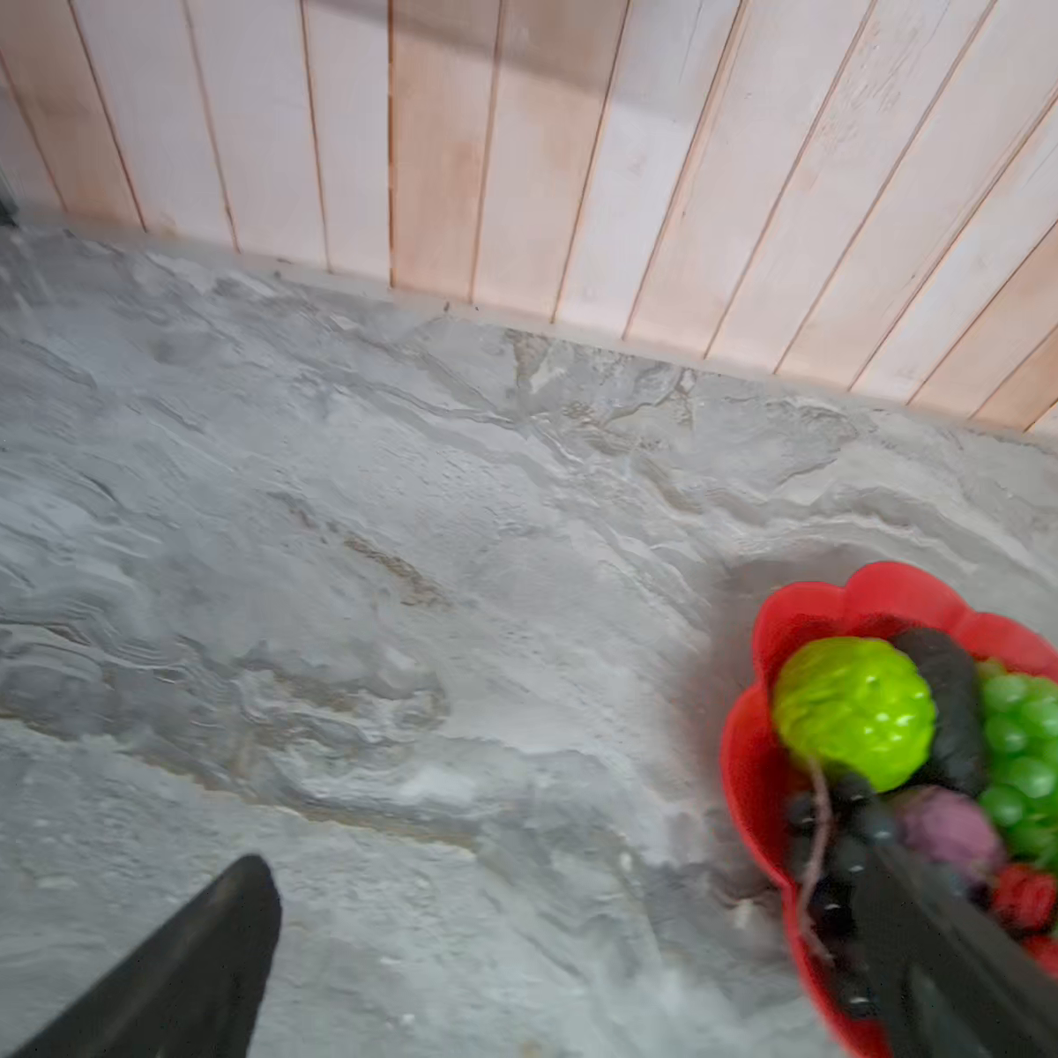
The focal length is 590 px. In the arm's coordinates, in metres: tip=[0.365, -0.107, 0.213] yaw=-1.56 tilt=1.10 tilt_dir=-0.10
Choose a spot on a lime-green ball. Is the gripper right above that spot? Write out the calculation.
Lime-green ball: pixel (851, 692)
Going straight down, the gripper lands at: (458, 961)
Offset right in the image: about 0.172 m
Offset up in the image: about 0.098 m
Image right, in the arm's axes = (cos(yaw), sin(yaw)) = (cos(-1.56), sin(-1.56)) = (0.011, -1.000)
Image up, in the arm's axes = (-sin(yaw), cos(yaw)) = (1.000, 0.011)
Move = offset right * image right + offset up * image up = 0.172 * (0.011, -1.000) + 0.098 * (1.000, 0.011) = (0.100, -0.171) m
Target = tip + move = (0.365, -0.107) + (0.100, -0.171) = (0.465, -0.278) m
Length of the move = sqrt(0.100^2 + (-0.171)^2) = 0.198 m
Lined up (within 0.02 m)? 0.198 >= 0.02, so no
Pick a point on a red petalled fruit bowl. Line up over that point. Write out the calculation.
Red petalled fruit bowl: pixel (892, 597)
Going straight down, the gripper lands at: (458, 961)
Offset right in the image: about 0.241 m
Offset up in the image: about 0.171 m
Image right, in the arm's axes = (cos(yaw), sin(yaw)) = (cos(-1.56), sin(-1.56)) = (0.011, -1.000)
Image up, in the arm's axes = (-sin(yaw), cos(yaw)) = (1.000, 0.011)
Move = offset right * image right + offset up * image up = 0.241 * (0.011, -1.000) + 0.171 * (1.000, 0.011) = (0.174, -0.239) m
Target = tip + move = (0.365, -0.107) + (0.174, -0.239) = (0.539, -0.346) m
Length of the move = sqrt(0.174^2 + (-0.239)^2) = 0.296 m
Lined up before the move (within 0.02 m)? 0.296 >= 0.02, so no
